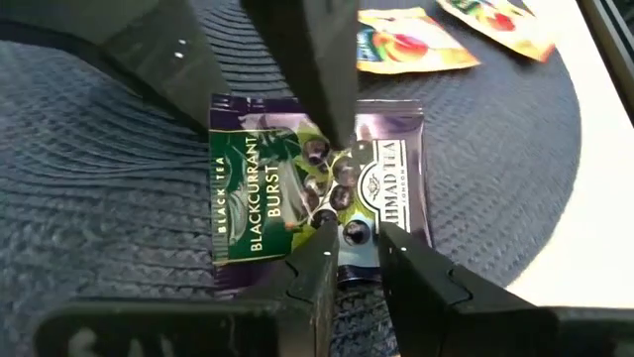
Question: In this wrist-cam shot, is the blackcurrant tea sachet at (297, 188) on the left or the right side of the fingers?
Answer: Left for the blackcurrant tea sachet at (297, 188).

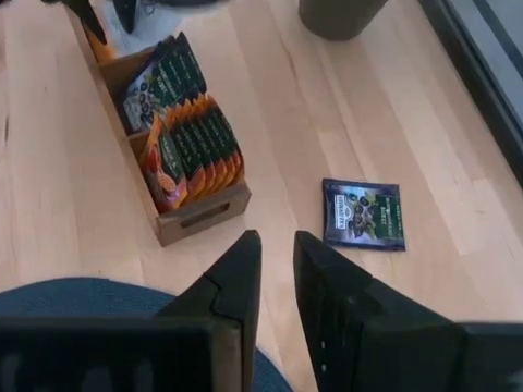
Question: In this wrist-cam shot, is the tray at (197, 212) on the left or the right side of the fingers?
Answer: Left for the tray at (197, 212).

